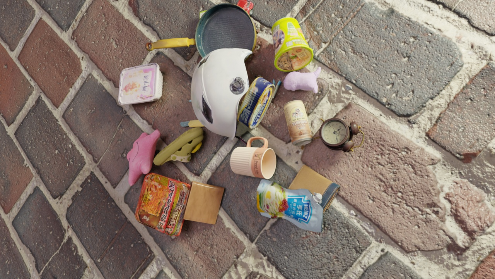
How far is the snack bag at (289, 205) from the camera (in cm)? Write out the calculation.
Edges: (256, 197), (323, 213)
True size ≈ 18.1 cm
Size in pixels = √((323 - 256)² + (213 - 197)²) = 69 px
Focal length ≈ 350 px
Depth = focal length × true size / size in pixels = 350 × 18.1 / 69 = 91.8 cm
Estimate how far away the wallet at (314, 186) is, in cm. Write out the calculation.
Edges: (295, 175), (333, 199)
True size ≈ 11.8 cm
Size in pixels = √((333 - 295)² + (199 - 175)²) = 45 px
Depth = focal length × true size / size in pixels = 350 × 11.8 / 45 = 91.8 cm
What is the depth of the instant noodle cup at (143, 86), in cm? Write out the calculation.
Edges: (119, 84), (163, 84)
True size ≈ 15.6 cm
Size in pixels = 163 - 119 = 44 px
Depth = focal length × true size / size in pixels = 350 × 15.6 / 44 = 124.1 cm
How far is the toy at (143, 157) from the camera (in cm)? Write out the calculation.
Edges: (146, 132), (132, 185)
True size ≈ 18.3 cm
Size in pixels = √((146 - 132)² + (185 - 132)²) = 55 px
Depth = focal length × true size / size in pixels = 350 × 18.3 / 55 = 116.5 cm
